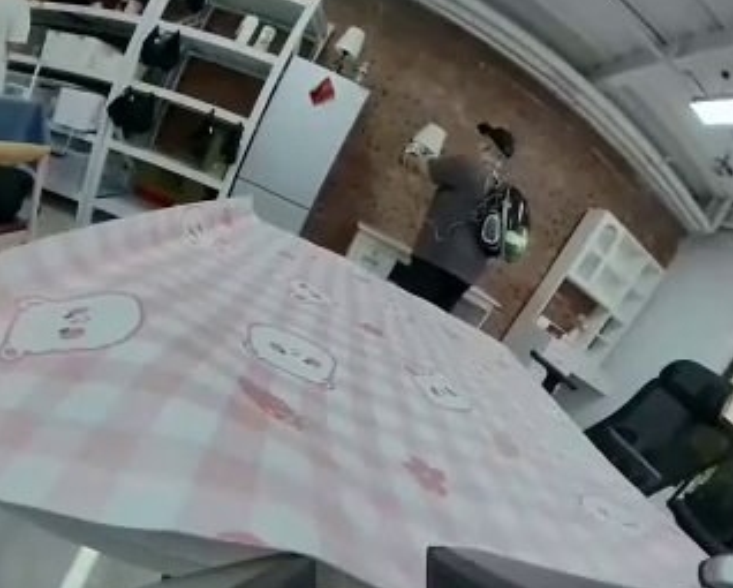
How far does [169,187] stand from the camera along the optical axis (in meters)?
2.580

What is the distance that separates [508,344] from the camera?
313.8 cm

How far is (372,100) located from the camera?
2.692 meters

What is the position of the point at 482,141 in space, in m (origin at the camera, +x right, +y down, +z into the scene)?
(0.673, -0.921, 2.026)

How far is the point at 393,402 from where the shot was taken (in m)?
0.271

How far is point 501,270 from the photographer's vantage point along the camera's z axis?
3111 millimetres

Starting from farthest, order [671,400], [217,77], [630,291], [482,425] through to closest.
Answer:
[630,291]
[217,77]
[671,400]
[482,425]

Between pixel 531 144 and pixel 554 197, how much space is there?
1.649 ft

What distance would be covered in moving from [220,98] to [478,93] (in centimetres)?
198.2

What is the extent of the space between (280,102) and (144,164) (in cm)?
127.1

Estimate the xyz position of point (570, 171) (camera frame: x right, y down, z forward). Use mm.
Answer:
(1775, -1157, 2893)

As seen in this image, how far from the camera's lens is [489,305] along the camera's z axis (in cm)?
256.5

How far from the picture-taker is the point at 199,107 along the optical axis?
206.2 centimetres

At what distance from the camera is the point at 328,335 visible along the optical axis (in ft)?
1.098

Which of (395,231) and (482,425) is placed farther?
(395,231)

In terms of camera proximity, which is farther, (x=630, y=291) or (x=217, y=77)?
(x=630, y=291)

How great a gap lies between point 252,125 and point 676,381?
2508mm
